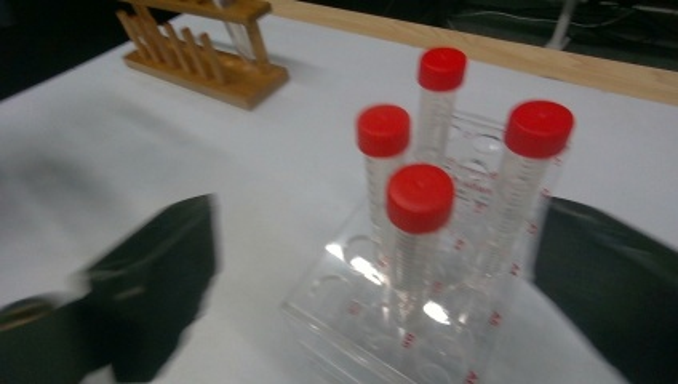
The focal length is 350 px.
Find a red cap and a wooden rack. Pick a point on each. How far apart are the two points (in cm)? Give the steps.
Red cap: at (419, 189), depth ≈ 10.4 cm
Wooden rack: at (179, 58), depth ≈ 38.9 cm
Gap across the image ≈ 25.2 cm
Depth gap = 38.9 - 10.4 = 28.5 cm
Distance = √(gap across the image² + depth gap²) = √(25.2² + 28.5²) = 38.0 cm
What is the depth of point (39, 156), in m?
0.36
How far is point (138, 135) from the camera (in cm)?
36.2
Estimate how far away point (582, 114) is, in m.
0.30
